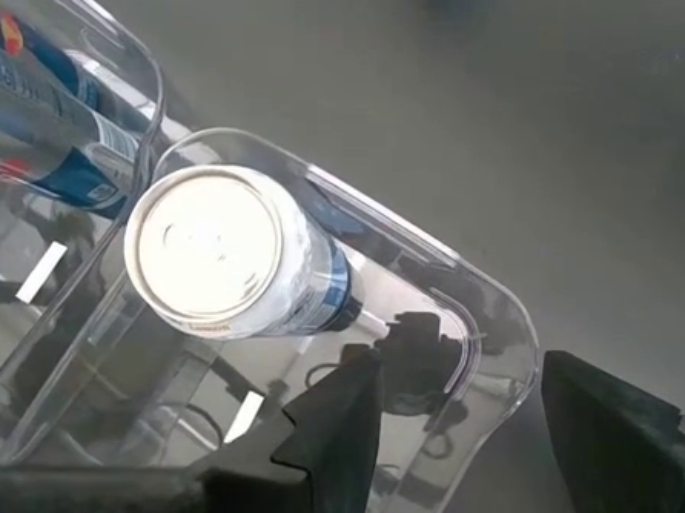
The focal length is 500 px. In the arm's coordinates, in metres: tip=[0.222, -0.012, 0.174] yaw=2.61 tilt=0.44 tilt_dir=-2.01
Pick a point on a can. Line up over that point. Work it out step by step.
Can: pixel (240, 271)
Spot straight below the gripper: (449, 337)
Offset right in the picture ≈ -0.074 m
Offset up in the picture ≈ 0.026 m
Picture right, in the arm's axes = (cos(yaw), sin(yaw)) = (cos(2.61), sin(2.61)) = (-0.862, 0.507)
Picture up, in the arm's axes = (-sin(yaw), cos(yaw)) = (-0.507, -0.862)
Move = offset right × picture right + offset up × picture up = -0.074 × (-0.862, 0.507) + 0.026 × (-0.507, -0.862) = (0.051, -0.060) m
Target = tip + move = (0.222, -0.012) + (0.051, -0.060) = (0.273, -0.072) m
Distance to move = √(0.051² + (-0.060)²) = 0.079 m
Lined up to begin with (within 0.02 m)? 0.079 ≥ 0.02, so no
